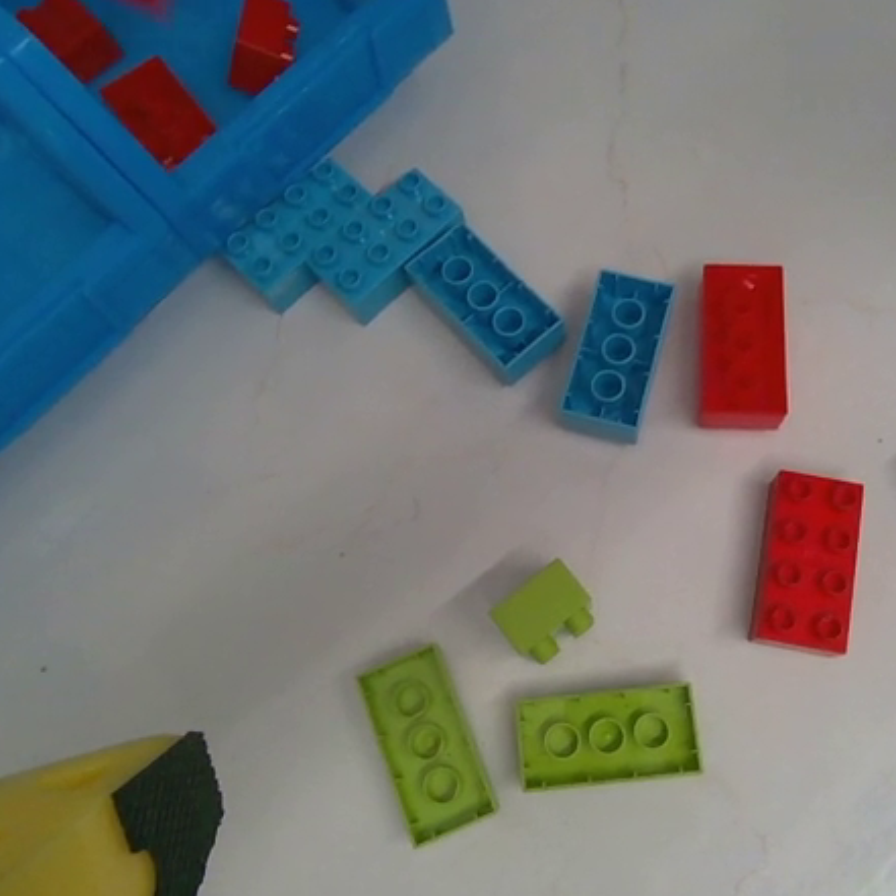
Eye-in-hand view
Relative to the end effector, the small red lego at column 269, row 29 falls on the left.
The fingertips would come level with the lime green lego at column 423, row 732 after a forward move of 15.1 centimeters.
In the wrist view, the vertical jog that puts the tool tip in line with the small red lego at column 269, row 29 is 9.9 centimeters up.
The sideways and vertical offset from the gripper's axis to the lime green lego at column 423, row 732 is 5.1 centimeters left and 13.7 centimeters down.
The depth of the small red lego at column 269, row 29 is 35.9 centimeters.
